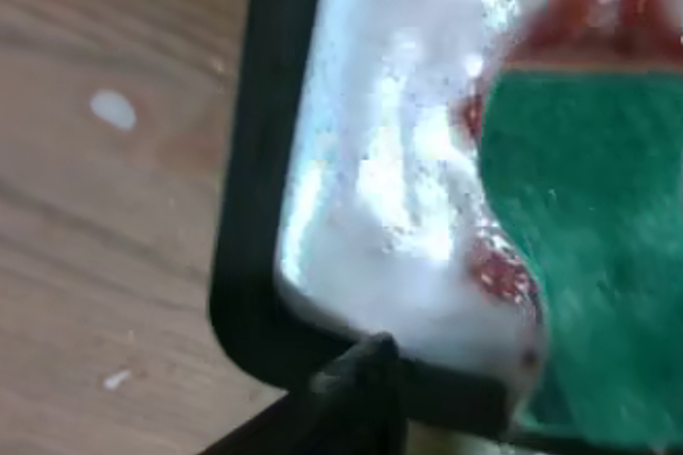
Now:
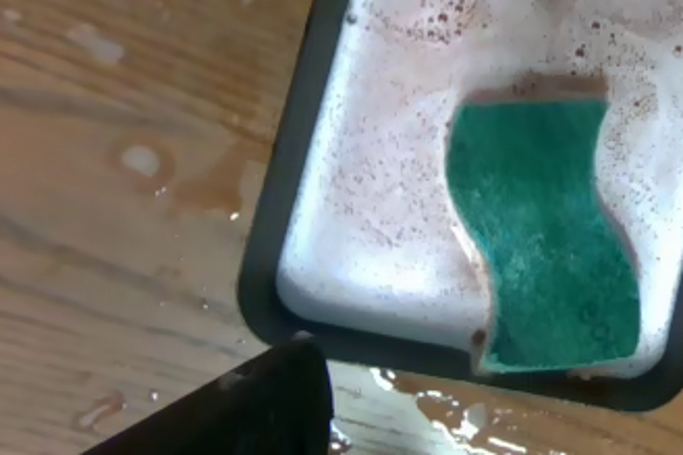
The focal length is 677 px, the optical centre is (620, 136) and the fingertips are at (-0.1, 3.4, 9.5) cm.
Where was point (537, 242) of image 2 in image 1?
[597, 284]
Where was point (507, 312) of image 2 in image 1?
[557, 356]
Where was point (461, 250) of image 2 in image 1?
[501, 259]
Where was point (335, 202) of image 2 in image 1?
[335, 184]
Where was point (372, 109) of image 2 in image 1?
[376, 62]
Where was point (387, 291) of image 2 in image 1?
[405, 302]
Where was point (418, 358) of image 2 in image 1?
[439, 390]
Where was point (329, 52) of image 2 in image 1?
out of view
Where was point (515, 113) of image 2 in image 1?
[577, 92]
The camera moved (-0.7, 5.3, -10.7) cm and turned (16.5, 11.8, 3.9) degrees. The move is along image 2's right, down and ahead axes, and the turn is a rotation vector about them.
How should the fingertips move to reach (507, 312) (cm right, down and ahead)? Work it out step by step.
Same point in image 1: (557, 356)
Lens distortion: small
Corrected for the turn = (557, 356) rotated by (-16.5, -11.8, -3.9) degrees = (415, 628)
Shift in y = 628 - 312 = 316 px
Pixels from centre = 628 - 136 = 492 px
Depth = (focal length * move down - pixels from centre * move ahead) / shift = (677 * 5.3 - 492 * (-10.7)) / 316 = (3588.1 - (-5264.4)) / 316 = 8852.5 / 316 = 28.0 cm
Right of the camera = (x - centre x) * depth / focal length = (507 - 620) * 28.0 / 677 = -4.7 cm
Down from the camera = (y - centre y) * depth / focal length = (312 - 136) * 28.0 / 677 = 7.3 cm
Offset = (right, down, depth) - fingertips = (-4.7, 7.3, 28.0) - (-0.1, 3.4, 9.5) = (-4.6, 3.9, 18.5) cm
Between the fingers? no
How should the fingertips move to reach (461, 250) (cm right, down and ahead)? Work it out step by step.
Same point in image 1: (501, 259)
Lens distortion: small
Corrected for the turn = (501, 259) rotated by (-16.5, -11.8, -3.9) degrees = (345, 509)
Shift in y = 509 - 250 = 259 px
Pixels from centre = 509 - 136 = 373 px
Depth = (focal length * move down - pixels from centre * move ahead) / shift = (677 * 5.3 - 373 * (-10.7)) / 259 = (3588.1 - (-3991.1)) / 259 = 7579.2 / 259 = 29.3 cm
Right of the camera = (x - centre x) * depth / focal length = (461 - 620) * 29.3 / 677 = -6.9 cm
Down from the camera = (y - centre y) * depth / focal length = (250 - 136) * 29.3 / 677 = 4.9 cm
Offset = (right, down, depth) - fingertips = (-6.9, 4.9, 29.3) - (-0.1, 3.4, 9.5) = (-6.8, 1.5, 19.8) cm
Between the fingers? no
